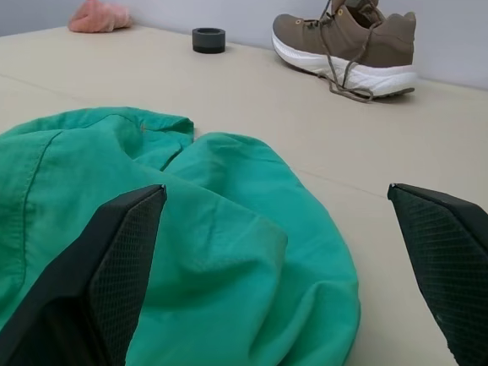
Operator: Give the depth of the cloth located at (96, 17) relative to the camera.
Robot: Depth: 691 millimeters.
Operator: would the cloth located at (96, 17) be more than 48 millimeters across
(yes/no)
Robot: yes
Operator: How long is the cloth located at (96, 17) from one end to the other?
Robot: Probably 113 millimeters.
